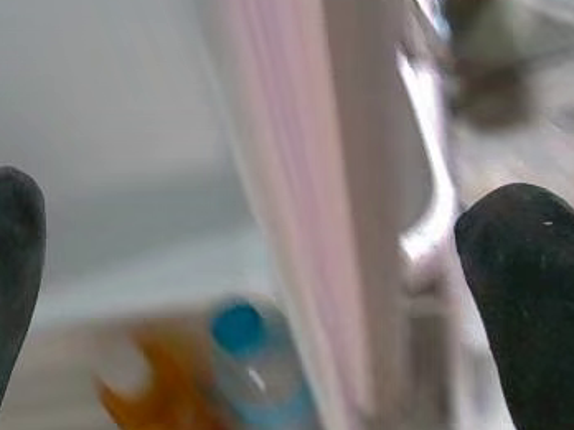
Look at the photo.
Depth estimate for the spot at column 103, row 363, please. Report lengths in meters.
0.41 meters
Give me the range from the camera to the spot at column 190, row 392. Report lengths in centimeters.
47 centimeters
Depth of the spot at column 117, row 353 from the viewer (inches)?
17 inches
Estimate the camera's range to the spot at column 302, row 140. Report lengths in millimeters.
253 millimeters
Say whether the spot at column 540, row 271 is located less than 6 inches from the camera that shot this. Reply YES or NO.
YES
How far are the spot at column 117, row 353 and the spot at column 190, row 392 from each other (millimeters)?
77 millimeters
